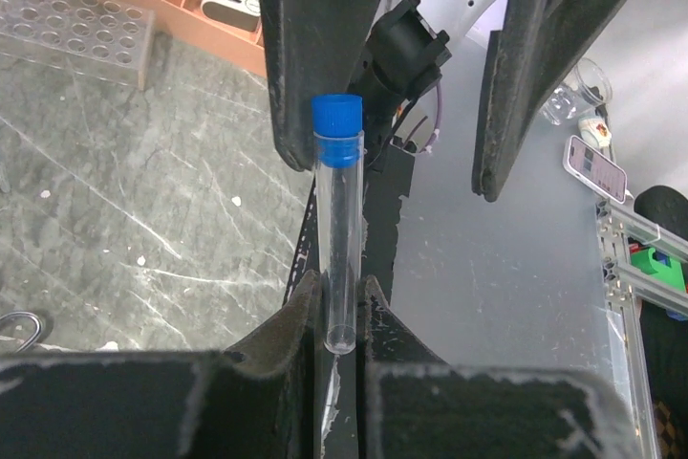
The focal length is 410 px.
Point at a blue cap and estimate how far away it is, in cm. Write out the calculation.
Position in the image: (337, 107)
Endpoints: (312, 117), (362, 115)
Span in the image = √((362 − 312)² + (117 − 115)²) = 50 px
Real span ≈ 1.2 cm
Distance from the camera = focal length × real span / span in the image = 410 × 1.2 / 50 = 9.8 cm
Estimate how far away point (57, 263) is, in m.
0.334
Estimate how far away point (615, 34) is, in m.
0.883
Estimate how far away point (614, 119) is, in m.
1.121
